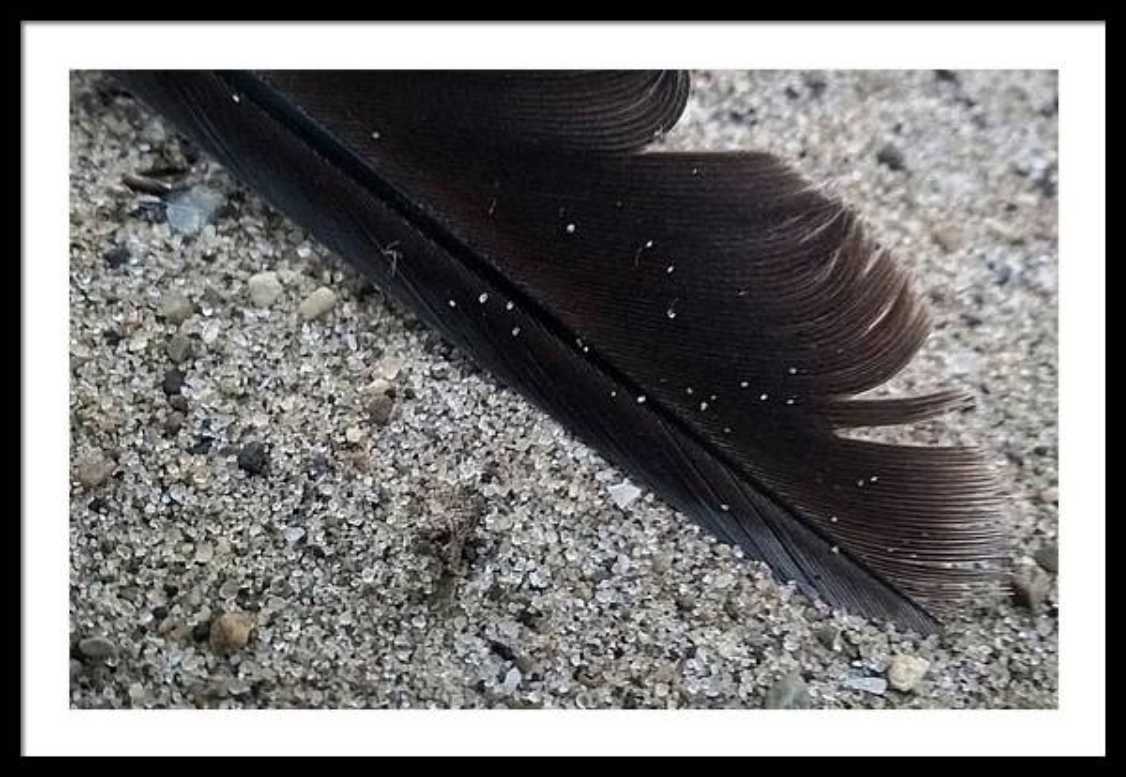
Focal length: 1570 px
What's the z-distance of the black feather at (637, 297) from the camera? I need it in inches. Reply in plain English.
The distance from the camera to the black feather at (637, 297) is 5.0 in.
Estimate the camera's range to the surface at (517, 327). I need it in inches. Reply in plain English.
From the viewpoint of this photo, the surface at (517, 327) is 5.1 in away.
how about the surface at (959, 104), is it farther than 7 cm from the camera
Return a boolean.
true
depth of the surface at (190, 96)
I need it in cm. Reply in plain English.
The distance from the camera to the surface at (190, 96) is 12.9 cm.
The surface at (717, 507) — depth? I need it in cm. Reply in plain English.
The camera is separated from the surface at (717, 507) by 13.0 cm.
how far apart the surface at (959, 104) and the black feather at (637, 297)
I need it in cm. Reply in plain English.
The distance of the surface at (959, 104) from the black feather at (637, 297) is about 3.3 cm.
